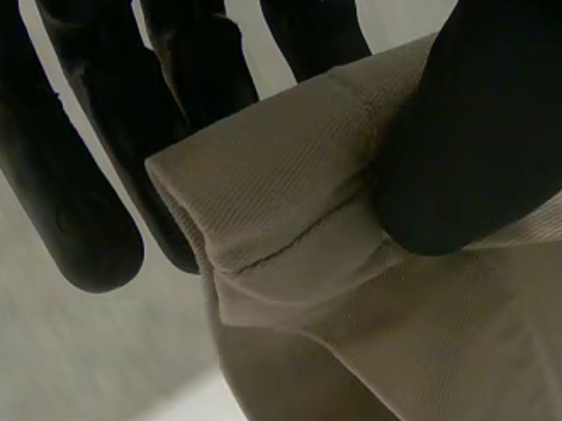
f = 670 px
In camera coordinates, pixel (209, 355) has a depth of 77.4 cm.
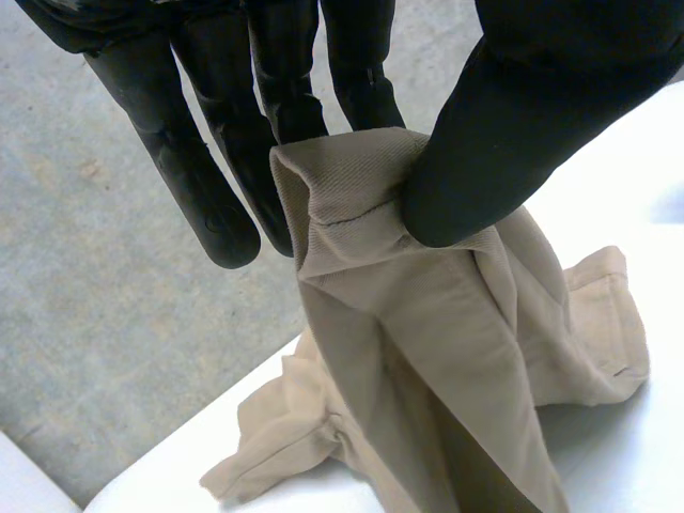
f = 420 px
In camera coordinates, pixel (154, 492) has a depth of 53.6 cm.
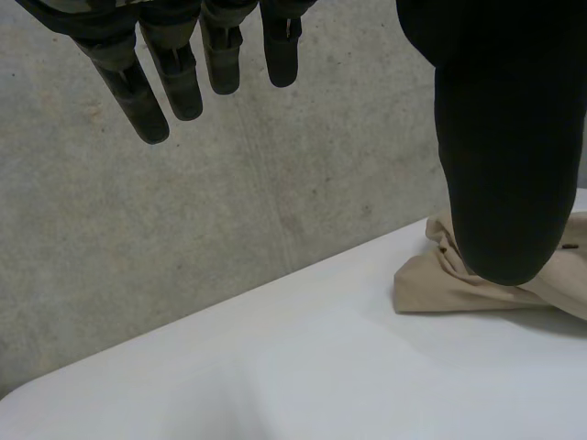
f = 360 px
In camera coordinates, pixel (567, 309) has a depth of 37.6 cm.
